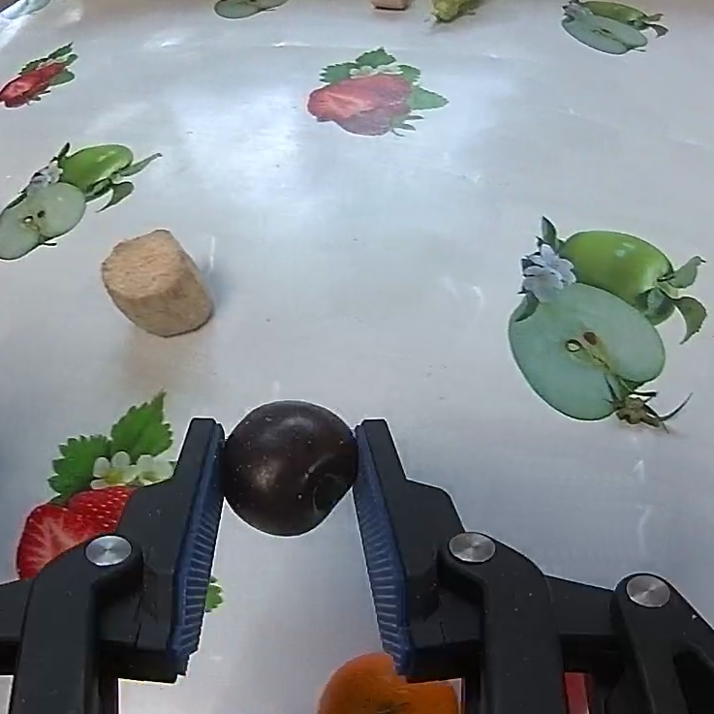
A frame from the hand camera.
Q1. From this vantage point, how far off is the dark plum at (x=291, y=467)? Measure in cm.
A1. approx. 10.7 cm

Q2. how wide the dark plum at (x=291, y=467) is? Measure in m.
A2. approx. 0.025 m

